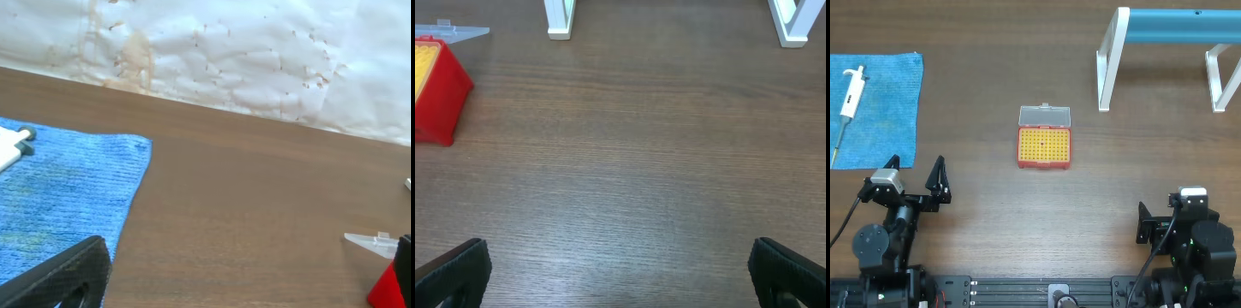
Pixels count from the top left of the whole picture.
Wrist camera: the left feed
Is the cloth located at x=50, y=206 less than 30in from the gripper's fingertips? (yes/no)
yes
